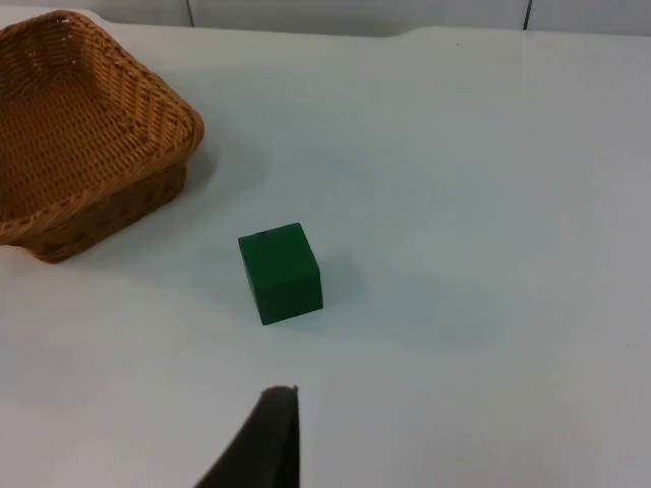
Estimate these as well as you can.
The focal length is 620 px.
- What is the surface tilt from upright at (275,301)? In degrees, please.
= 2
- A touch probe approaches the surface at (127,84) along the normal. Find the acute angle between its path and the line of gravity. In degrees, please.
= 71
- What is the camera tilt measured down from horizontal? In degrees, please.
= 49
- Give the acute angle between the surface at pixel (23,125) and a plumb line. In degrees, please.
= 90
